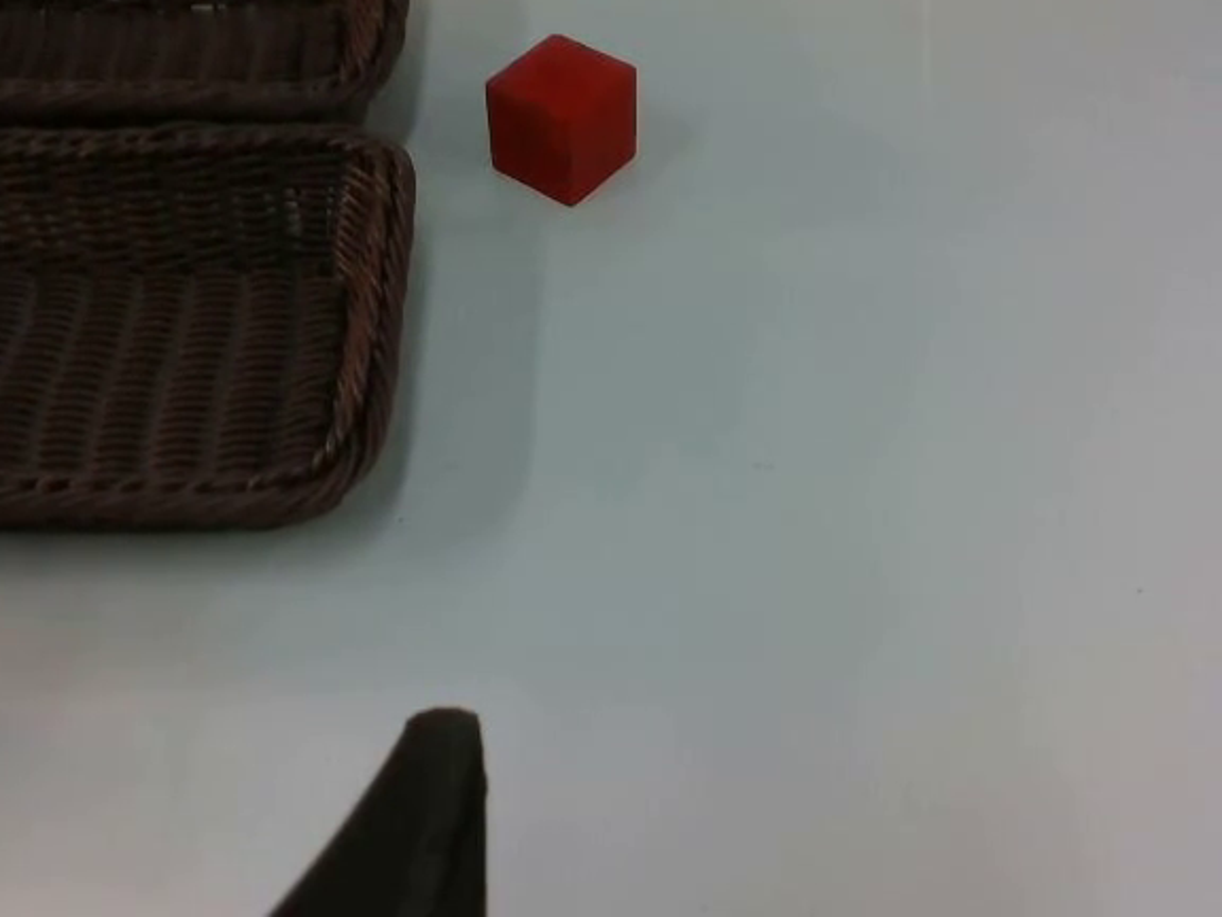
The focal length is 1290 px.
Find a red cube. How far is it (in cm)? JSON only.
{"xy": [561, 115], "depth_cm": 55.9}
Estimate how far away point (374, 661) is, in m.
0.44
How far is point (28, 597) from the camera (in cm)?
46.5
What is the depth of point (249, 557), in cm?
47.4
